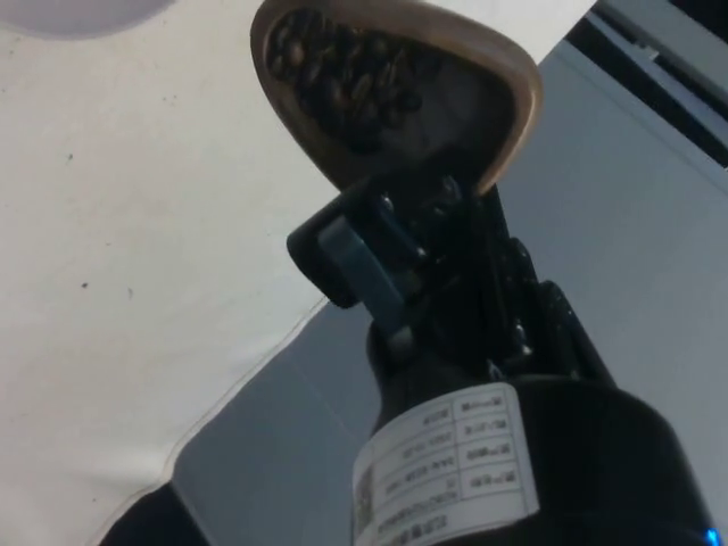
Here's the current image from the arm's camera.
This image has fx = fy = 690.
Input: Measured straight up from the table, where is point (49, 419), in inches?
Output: approx. 0.0 inches
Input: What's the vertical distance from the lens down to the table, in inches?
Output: approx. 10.8 inches
